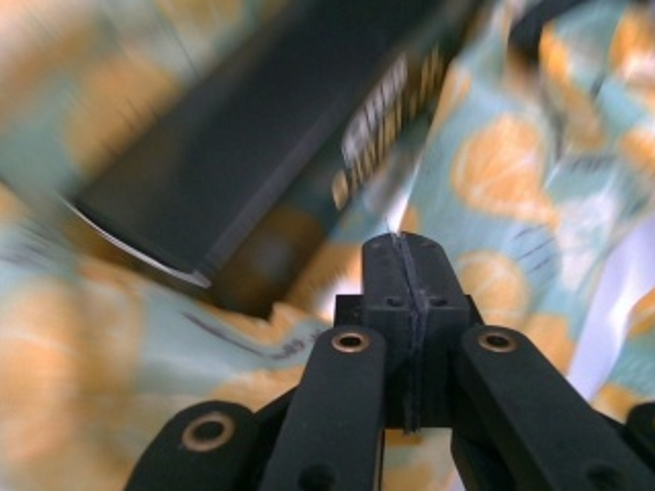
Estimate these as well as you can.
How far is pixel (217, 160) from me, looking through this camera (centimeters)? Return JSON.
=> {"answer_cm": 12.2}
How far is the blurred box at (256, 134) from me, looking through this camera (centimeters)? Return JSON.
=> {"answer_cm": 12.6}
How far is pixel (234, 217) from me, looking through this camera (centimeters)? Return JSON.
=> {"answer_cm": 11.4}
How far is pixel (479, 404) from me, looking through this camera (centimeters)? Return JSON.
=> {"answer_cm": 6.3}
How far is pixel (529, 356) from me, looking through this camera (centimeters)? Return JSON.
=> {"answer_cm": 6.7}
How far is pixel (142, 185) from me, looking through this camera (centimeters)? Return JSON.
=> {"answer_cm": 12.0}
